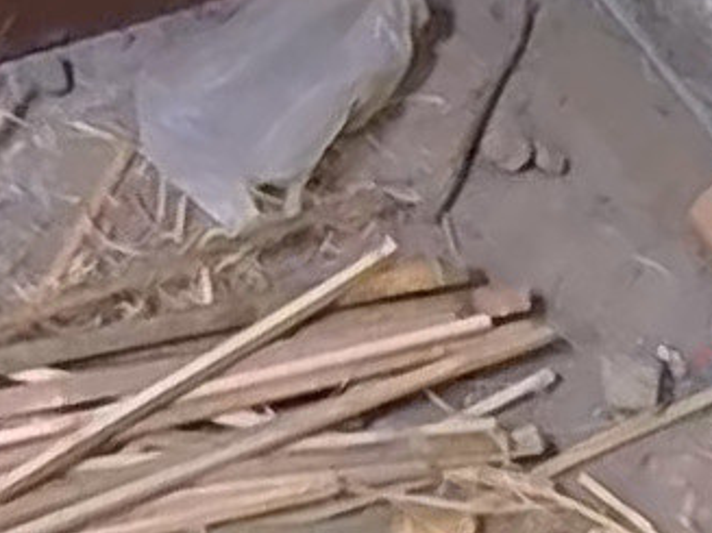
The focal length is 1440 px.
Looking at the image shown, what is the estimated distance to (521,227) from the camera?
1.363 m

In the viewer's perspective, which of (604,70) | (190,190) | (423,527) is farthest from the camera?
(604,70)

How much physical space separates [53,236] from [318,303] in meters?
0.289

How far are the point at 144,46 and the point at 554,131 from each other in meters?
0.445

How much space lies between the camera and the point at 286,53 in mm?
1443

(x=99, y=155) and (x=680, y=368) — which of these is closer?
(x=680, y=368)

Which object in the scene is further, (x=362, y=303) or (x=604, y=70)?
(x=604, y=70)

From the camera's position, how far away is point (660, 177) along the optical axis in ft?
4.530

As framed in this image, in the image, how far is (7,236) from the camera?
4.545 feet

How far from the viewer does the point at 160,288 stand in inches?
51.42

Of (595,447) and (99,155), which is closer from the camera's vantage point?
(595,447)

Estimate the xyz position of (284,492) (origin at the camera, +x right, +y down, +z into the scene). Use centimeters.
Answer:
(-5.7, 18.1, 114.9)

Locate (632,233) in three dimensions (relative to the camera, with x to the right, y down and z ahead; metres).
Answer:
(0.257, -0.030, 1.344)

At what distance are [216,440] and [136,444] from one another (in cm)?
6.6

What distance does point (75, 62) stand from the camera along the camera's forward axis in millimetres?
1534

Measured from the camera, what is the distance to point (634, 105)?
4.857 feet

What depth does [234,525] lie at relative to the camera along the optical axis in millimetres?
1131

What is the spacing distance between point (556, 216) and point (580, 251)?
48 millimetres

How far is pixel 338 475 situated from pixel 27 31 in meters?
0.640

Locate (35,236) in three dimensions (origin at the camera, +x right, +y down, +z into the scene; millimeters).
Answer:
(-305, -29, 1374)

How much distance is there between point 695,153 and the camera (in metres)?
1.421

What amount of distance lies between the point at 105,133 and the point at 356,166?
26.3cm

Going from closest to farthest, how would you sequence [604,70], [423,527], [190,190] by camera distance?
[423,527]
[190,190]
[604,70]
